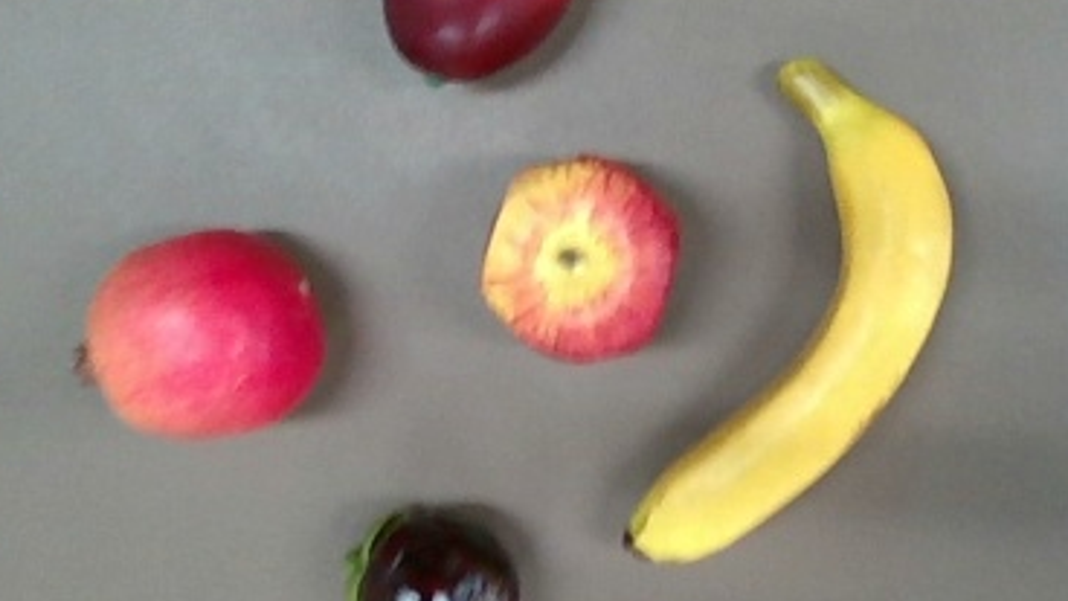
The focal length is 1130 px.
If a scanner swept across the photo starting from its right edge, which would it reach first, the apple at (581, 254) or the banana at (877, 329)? The banana.
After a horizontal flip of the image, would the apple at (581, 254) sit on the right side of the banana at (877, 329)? Yes.
